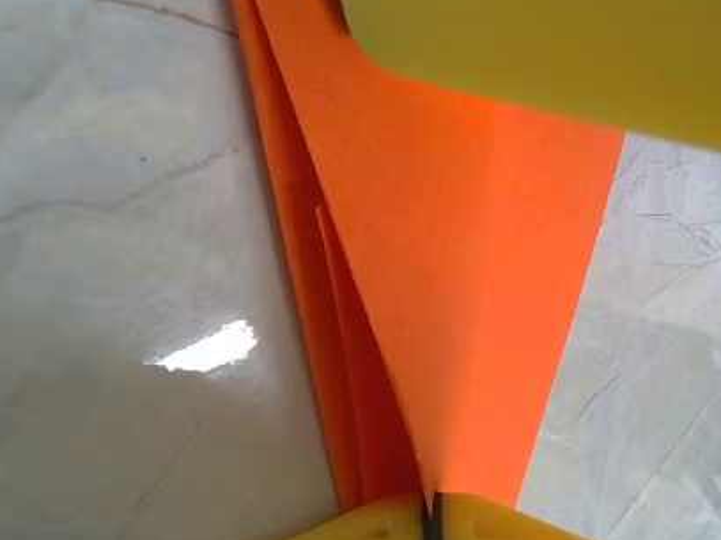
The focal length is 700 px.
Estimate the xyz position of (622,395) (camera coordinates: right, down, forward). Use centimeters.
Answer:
(5.7, 2.7, 14.6)

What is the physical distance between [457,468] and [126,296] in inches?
2.36

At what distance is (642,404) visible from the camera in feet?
0.51

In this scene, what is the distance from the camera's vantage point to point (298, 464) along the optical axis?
0.267 feet

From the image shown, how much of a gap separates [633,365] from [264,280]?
4.05 inches

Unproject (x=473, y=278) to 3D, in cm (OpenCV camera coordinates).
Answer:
(1.6, 0.1, 9.9)

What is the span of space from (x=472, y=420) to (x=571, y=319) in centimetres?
3.1

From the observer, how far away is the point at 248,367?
0.07 m

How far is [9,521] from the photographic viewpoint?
0.06 meters

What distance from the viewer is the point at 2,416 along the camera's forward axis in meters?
0.06

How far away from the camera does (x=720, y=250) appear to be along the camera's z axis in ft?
0.59

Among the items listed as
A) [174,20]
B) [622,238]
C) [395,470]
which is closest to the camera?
[174,20]

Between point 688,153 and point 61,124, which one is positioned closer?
point 61,124

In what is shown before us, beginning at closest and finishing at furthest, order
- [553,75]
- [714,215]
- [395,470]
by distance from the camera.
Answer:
[553,75], [395,470], [714,215]

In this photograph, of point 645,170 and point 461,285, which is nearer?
point 461,285

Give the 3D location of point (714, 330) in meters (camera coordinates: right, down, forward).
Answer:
(0.099, 0.017, 0.186)

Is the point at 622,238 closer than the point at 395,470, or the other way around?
the point at 395,470

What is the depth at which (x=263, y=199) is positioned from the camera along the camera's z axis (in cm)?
7.3

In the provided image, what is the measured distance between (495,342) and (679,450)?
103 millimetres

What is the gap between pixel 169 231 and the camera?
0.216 feet

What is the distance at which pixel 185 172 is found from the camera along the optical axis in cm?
6.6

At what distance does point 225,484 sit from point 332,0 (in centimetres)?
5.1

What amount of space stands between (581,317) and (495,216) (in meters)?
0.04
